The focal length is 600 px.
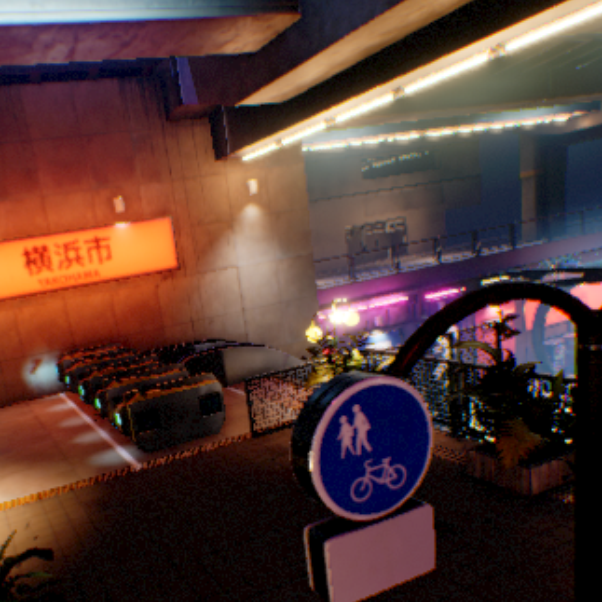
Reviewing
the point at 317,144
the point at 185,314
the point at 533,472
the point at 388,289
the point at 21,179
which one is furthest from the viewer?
the point at 317,144

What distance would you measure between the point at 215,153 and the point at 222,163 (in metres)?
0.41

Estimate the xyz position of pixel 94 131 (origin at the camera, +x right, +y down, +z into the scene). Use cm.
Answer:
(-624, -498, 1803)

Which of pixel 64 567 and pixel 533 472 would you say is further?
pixel 533 472

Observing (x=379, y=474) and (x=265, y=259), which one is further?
(x=265, y=259)

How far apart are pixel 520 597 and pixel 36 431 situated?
11.4 metres

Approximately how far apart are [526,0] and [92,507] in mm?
10120

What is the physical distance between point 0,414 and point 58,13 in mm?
10396

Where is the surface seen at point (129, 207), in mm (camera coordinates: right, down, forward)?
(-5398, -2847, 18641)

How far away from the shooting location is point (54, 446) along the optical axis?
39.6 feet

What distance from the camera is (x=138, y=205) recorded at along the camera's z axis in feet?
61.7

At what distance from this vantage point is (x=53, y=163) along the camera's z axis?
17.4 m

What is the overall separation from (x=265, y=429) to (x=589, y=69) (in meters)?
30.3

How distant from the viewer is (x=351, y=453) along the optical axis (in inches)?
86.9

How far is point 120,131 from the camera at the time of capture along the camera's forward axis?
18.5m

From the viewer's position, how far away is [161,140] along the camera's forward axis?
19171 millimetres

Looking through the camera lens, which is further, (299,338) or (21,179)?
(299,338)

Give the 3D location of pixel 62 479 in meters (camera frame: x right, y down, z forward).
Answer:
(-4.36, 3.25, 10.01)

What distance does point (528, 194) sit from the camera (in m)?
49.0

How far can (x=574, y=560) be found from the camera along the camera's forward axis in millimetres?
3116

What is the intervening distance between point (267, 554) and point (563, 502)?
3739 millimetres

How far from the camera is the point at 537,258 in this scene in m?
34.7

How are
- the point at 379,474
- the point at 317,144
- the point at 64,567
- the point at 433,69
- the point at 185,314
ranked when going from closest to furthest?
1. the point at 379,474
2. the point at 64,567
3. the point at 433,69
4. the point at 185,314
5. the point at 317,144
